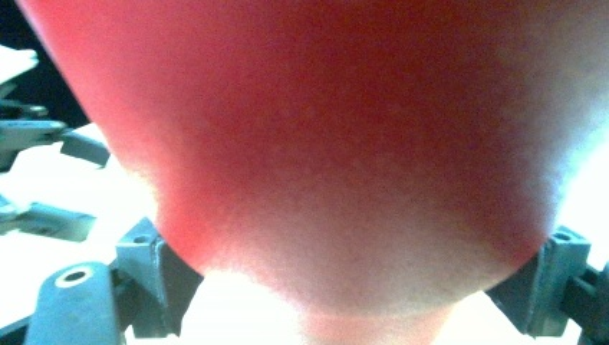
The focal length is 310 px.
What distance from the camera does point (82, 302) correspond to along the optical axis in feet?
0.183

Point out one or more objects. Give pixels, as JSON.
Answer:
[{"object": "red cup", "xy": [345, 144]}]

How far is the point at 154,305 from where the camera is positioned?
0.229 ft

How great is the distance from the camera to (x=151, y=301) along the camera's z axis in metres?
0.069

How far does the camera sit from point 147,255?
6.5 cm
